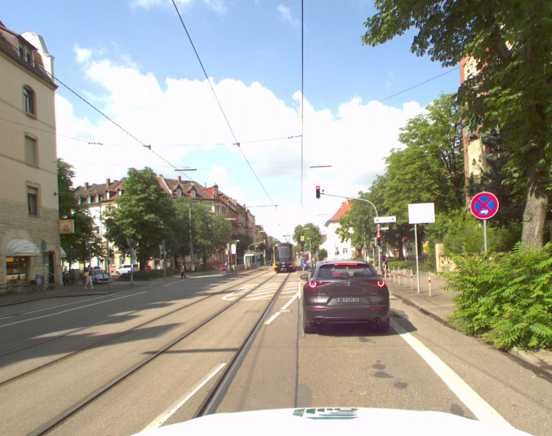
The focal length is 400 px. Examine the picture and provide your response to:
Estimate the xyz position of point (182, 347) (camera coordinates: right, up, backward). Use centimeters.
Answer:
(-163, -231, -718)

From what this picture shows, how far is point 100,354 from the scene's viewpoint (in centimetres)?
724

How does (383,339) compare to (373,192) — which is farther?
(373,192)

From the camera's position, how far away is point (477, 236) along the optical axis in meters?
17.1

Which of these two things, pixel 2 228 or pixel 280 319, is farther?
pixel 2 228

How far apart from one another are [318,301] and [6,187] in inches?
1050

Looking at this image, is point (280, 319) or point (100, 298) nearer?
point (280, 319)

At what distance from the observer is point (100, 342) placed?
8388 millimetres

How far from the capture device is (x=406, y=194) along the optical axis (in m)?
33.5

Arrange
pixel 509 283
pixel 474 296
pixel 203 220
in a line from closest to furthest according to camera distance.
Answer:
1. pixel 509 283
2. pixel 474 296
3. pixel 203 220

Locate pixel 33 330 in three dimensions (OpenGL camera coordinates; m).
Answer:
(-6.36, -3.01, -11.20)

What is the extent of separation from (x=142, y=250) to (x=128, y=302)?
31664 millimetres

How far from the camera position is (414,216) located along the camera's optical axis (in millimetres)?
15255

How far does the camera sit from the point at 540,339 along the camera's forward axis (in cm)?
568

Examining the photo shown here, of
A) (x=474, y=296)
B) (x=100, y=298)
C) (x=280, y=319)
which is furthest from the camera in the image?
(x=100, y=298)

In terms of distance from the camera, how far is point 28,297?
23960mm

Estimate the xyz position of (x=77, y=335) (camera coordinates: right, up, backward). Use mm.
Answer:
(-4485, -2704, -9528)

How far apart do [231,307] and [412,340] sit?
23.9 ft

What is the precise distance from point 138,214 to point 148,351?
143 ft

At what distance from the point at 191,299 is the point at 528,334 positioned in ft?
45.4

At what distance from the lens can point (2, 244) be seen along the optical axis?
2649 cm

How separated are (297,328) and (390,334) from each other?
2099 millimetres

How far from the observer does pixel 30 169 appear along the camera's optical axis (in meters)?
30.0
